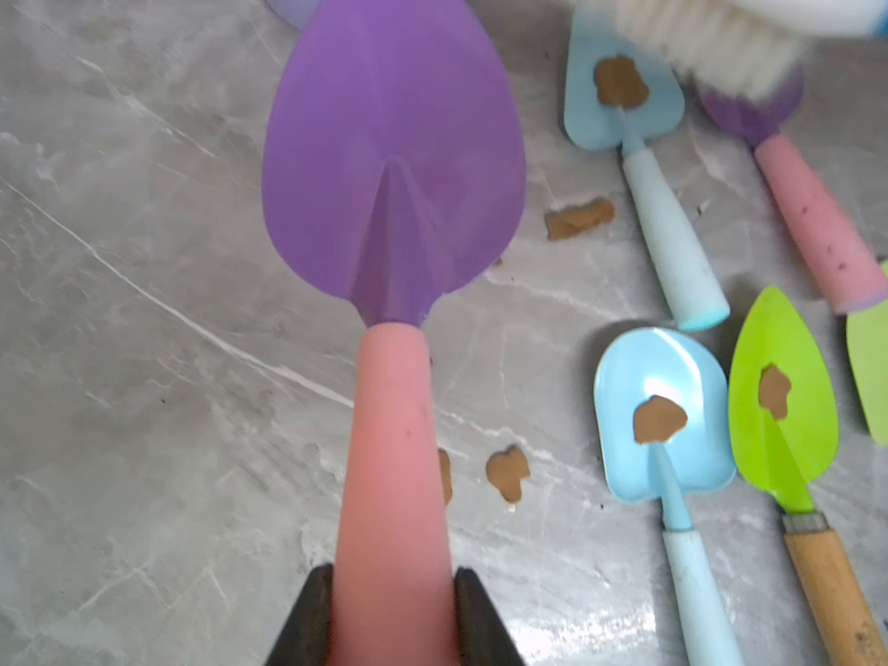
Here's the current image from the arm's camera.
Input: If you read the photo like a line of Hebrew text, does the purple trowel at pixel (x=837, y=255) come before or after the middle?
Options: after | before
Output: before
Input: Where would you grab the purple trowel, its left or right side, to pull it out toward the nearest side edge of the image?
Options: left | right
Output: right
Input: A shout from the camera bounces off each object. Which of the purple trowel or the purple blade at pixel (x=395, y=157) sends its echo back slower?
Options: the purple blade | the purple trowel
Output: the purple trowel
